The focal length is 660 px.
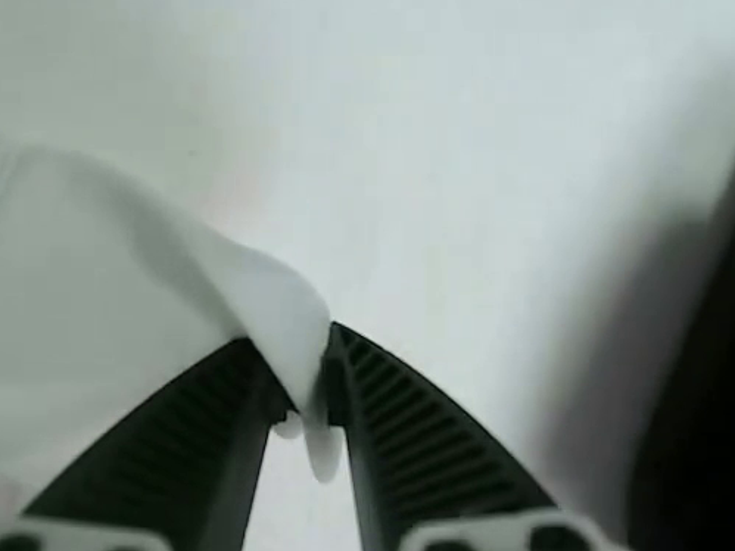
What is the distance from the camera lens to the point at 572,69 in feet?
0.602

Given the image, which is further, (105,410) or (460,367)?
(460,367)

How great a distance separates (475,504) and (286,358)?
4.7 centimetres

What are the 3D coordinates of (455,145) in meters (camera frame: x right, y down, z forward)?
(0.024, -0.036, 0.183)

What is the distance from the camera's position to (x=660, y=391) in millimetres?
190

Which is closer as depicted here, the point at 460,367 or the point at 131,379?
the point at 131,379

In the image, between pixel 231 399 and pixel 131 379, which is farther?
pixel 131 379

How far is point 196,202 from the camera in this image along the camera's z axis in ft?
0.588

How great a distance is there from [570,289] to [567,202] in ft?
0.080

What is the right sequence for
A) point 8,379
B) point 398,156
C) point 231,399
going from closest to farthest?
point 231,399
point 8,379
point 398,156

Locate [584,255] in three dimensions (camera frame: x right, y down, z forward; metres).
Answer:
(0.061, -0.006, 0.189)

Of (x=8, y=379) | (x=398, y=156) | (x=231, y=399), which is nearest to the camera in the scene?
(x=231, y=399)

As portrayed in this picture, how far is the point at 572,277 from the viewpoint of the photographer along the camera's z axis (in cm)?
18.9

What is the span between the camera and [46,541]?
66 millimetres

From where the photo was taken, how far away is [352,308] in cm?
18.6

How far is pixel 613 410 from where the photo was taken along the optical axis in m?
0.193

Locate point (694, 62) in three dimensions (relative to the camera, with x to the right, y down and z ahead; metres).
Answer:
(0.091, -0.059, 0.186)

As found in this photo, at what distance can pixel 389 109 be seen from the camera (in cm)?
18.1

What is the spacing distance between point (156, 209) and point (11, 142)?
1.97 inches

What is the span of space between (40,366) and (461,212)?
0.372 feet

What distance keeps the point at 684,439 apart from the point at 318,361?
0.368ft

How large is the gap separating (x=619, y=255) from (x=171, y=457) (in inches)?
5.71

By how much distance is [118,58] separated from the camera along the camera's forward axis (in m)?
0.174
